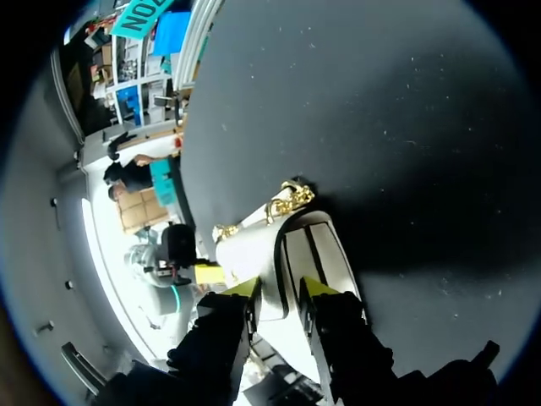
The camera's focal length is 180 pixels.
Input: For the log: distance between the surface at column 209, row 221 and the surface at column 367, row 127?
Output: Approximately 44.0 cm.
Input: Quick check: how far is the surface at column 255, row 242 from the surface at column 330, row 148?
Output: Approximately 8.0 cm.
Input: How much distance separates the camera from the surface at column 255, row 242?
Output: Approximately 12.3 cm.
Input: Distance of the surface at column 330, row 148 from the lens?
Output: Approximately 10.5 cm.
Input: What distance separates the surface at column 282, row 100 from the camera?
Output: Approximately 12.1 cm.
